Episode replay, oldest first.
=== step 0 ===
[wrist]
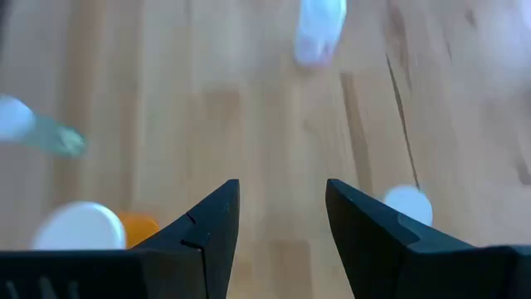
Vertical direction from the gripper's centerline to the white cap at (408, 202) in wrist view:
Down.
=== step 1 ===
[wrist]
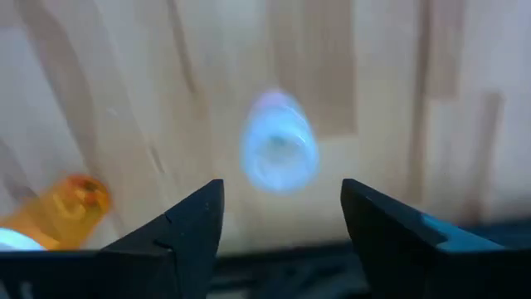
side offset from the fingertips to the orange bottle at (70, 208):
13 centimeters left.
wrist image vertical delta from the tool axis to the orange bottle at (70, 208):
3 centimeters down.
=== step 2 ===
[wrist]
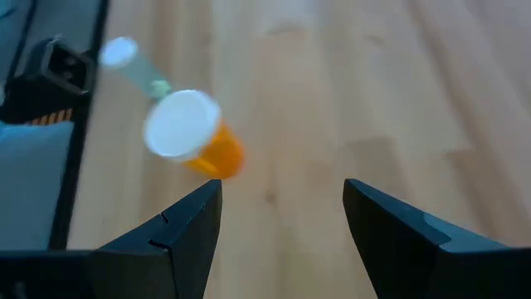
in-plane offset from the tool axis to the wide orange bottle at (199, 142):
5 centimeters left; 1 centimeter up.
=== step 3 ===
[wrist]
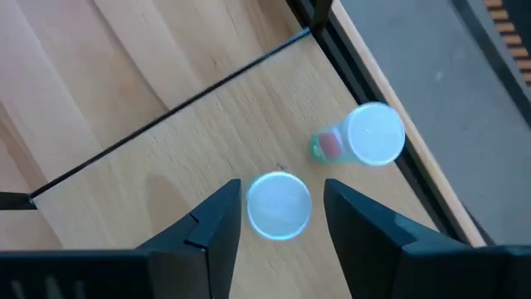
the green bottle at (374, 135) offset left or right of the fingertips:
4 centimeters right.
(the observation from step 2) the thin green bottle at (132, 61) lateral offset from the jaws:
12 centimeters left.
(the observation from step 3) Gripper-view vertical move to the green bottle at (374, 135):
Up.
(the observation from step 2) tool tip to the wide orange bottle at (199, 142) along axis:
5 centimeters.
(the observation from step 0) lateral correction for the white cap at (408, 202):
7 centimeters right.
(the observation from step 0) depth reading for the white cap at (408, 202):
15 centimeters.
